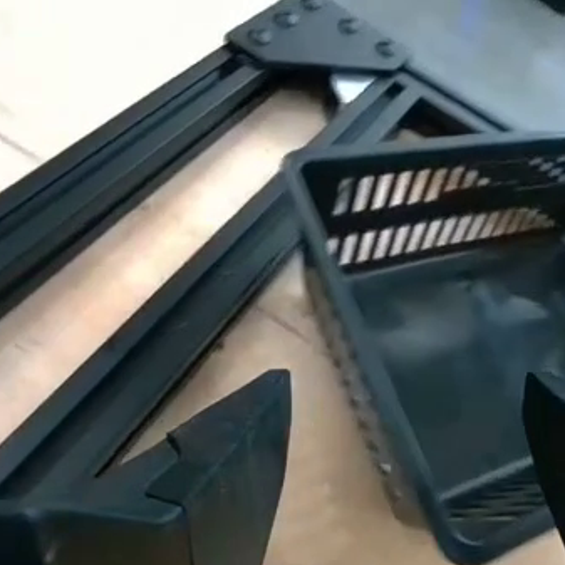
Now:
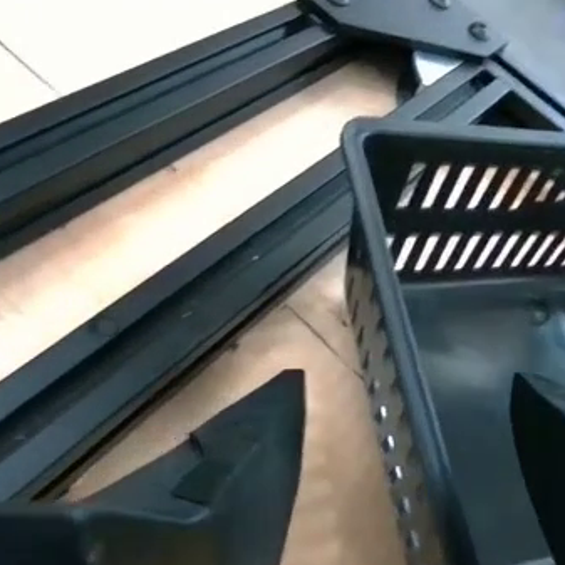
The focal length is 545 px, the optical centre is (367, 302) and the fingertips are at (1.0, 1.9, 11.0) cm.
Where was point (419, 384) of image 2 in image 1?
[373, 359]
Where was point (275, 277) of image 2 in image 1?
[247, 285]
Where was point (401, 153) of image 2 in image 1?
[331, 173]
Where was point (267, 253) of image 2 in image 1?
[237, 267]
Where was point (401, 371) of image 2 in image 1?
[356, 349]
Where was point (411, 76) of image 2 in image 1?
[333, 96]
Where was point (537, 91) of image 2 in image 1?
[443, 92]
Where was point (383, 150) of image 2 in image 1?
[316, 173]
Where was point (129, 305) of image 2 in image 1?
[134, 326]
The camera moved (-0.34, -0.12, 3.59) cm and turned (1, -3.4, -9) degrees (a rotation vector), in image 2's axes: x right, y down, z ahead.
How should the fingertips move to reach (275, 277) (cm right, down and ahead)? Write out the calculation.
Match in image 1: (247, 285)
Lens distortion: small
Corrected for the turn = (247, 285) rotated by (-1, 3.4, 9) degrees = (284, 279)
Parallax in x = 284 - 275 = 9 px, too small to triangulate
Depth ≈ 15.5 cm
Right of the camera = (x - centre x) · depth / focal length = (275 - 367) · 15.5 / 545 = -2.6 cm
Down from the camera = (y - centre y) · depth / focal length = (277 - 302) · 15.5 / 545 = -0.7 cm
Offset = (right, down, depth) - fingertips = (-2.6, -0.7, 15.5) - (1.0, 1.9, 11.0) = (-3.6, -2.6, 4.5) cm
Would closing now pinch that exact spot? no
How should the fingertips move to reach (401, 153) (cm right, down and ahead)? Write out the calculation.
Match in image 1: (331, 173)
Lens distortion: small
Corrected for the turn = (331, 173) rotated by (-1, 3.4, 9) degrees = (383, 182)
Parallax in y = 182 - 153 = 29 px
Pixels from centre = 182 - 302 = -120 px
Depth = (focal length · move down - pixels from centre · move ahead) / parallax = (545 · (-0.12) - (-120) · 3.59) / 29 = (-65.4 - (-430.8)) / 29 = 365.4 / 29 = 12.6 cm
Right of the camera = (x - centre x) · depth / focal length = (401 - 367) · 12.6 / 545 = 0.8 cm
Down from the camera = (y - centre y) · depth / focal length = (153 - 302) · 12.6 / 545 = -3.4 cm
Offset = (right, down, depth) - fingertips = (0.8, -3.4, 12.6) - (1.0, 1.9, 11.0) = (-0.2, -5.3, 1.6) cm
Would closing now pinch that exact spot? no
